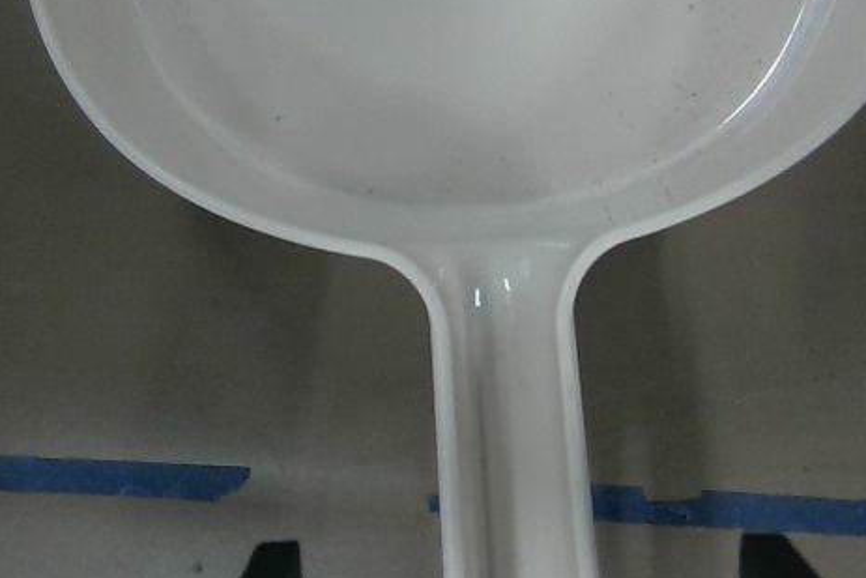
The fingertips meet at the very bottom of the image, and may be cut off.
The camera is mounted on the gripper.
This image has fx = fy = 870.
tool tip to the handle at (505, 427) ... 1 inch
